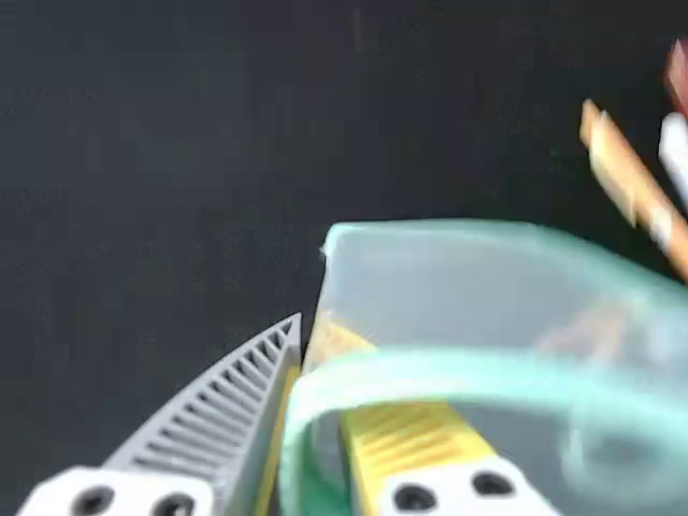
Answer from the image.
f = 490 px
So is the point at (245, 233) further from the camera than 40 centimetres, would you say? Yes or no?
No
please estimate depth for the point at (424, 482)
7.3 centimetres
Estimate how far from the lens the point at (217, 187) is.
25.0 centimetres
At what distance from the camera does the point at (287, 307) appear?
22.9 centimetres
